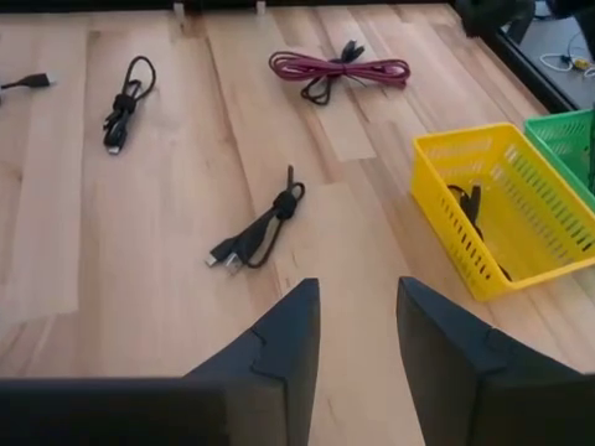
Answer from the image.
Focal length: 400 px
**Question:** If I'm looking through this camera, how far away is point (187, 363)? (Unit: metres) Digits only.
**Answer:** 0.275

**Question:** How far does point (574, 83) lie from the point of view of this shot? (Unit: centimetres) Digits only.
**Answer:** 213.6

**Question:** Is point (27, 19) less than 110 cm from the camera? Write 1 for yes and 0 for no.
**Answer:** 1

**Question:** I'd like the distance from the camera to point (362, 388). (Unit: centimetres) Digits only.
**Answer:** 27.1

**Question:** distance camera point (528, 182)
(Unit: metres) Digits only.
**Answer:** 0.353

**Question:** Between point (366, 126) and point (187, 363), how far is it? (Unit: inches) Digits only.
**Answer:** 11.6

